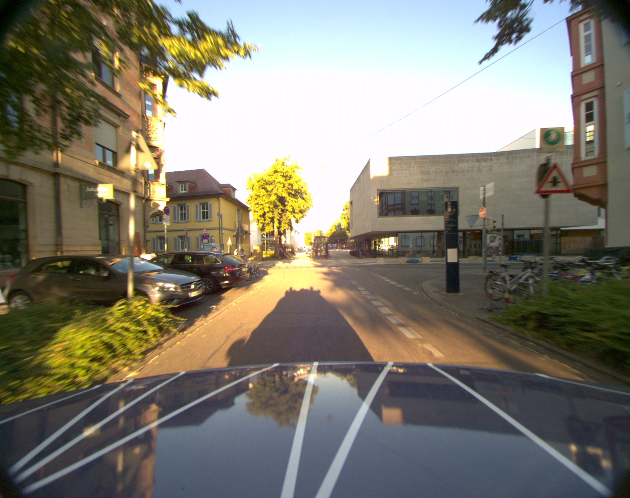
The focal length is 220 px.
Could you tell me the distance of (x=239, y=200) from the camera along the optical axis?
34.9m

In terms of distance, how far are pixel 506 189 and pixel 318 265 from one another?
778 inches

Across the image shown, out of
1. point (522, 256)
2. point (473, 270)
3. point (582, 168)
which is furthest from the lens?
point (522, 256)

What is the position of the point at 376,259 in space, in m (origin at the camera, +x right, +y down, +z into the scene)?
(6.71, 0.93, 24.72)

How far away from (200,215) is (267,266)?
11240 mm

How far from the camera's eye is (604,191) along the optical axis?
8091 millimetres

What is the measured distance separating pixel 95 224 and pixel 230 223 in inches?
724

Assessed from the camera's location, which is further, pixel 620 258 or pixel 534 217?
pixel 534 217

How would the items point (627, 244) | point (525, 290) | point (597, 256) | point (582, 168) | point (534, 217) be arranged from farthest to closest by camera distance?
1. point (534, 217)
2. point (582, 168)
3. point (627, 244)
4. point (597, 256)
5. point (525, 290)

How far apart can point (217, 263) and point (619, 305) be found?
895 cm

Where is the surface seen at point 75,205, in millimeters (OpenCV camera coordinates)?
(-9580, -1836, 8824)

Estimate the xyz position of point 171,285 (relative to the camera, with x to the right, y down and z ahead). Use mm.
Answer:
(-3476, 820, 5306)

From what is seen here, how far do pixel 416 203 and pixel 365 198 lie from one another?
45.3 ft

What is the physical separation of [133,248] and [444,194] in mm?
38700

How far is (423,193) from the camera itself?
113 feet

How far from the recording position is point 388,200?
35.7 m

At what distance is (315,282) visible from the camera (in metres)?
10.6

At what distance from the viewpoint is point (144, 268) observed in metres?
6.36

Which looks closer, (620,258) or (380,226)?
(620,258)

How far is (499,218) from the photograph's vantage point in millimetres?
21724

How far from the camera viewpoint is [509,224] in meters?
21.6

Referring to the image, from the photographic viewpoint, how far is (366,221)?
2487cm

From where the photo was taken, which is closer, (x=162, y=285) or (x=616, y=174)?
(x=162, y=285)
